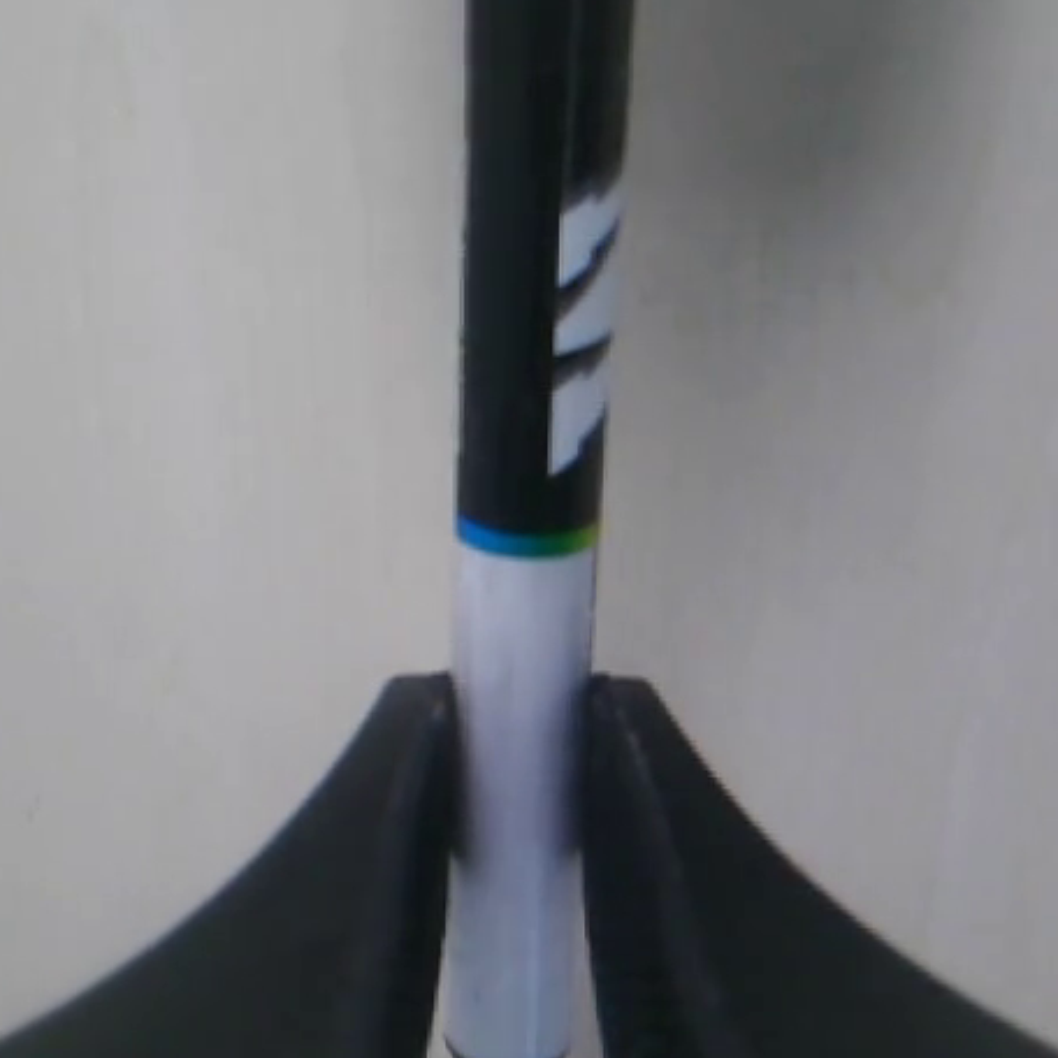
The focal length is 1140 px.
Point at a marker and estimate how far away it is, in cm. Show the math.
Pixel: (534, 418)
Edges: (457, 508), (601, 511)
Size in the image = √((601 - 457)² + (511 - 508)²) = 144 px
Real size ≈ 1.4 cm
Depth = focal length × real size / size in the image = 1140 × 1.4 / 144 = 11.1 cm
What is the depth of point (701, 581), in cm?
15.5
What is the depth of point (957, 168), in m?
0.132
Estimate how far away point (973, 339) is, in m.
0.136
